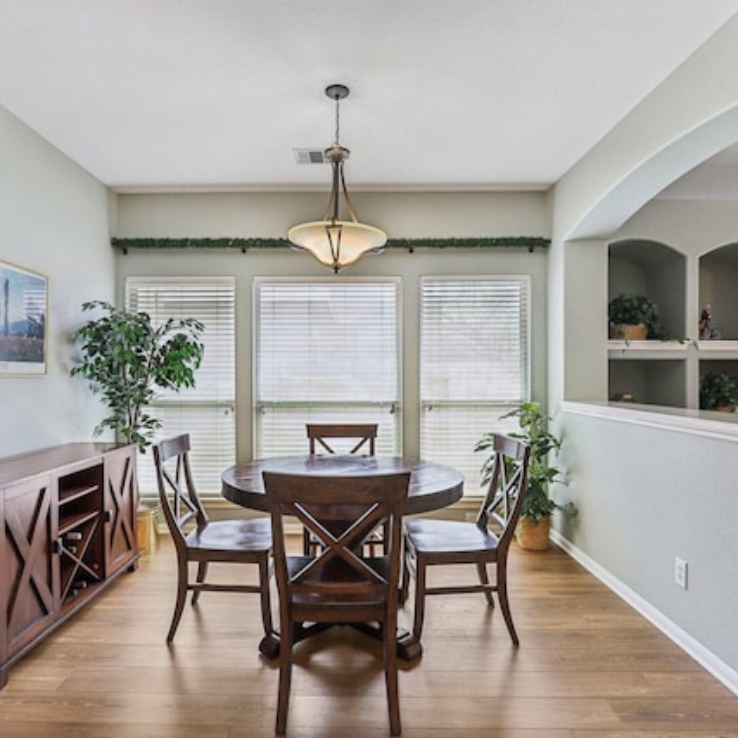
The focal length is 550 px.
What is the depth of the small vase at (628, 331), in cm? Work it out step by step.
Edges: (609, 332), (648, 332)
Real span: about 29.3 cm
Span in the image = 648 - 609 = 39 px
Depth = focal length * real span / span in the image = 550 * 29.3 / 39 = 413.2 cm
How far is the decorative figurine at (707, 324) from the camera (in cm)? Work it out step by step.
Edges: (709, 304), (708, 340)
Real span: about 29.0 cm
Span in the image = sqrt((709 - 708)^2 + (340 - 304)^2) = 36 px
Depth = focal length * real span / span in the image = 550 * 29.0 / 36 = 443.1 cm
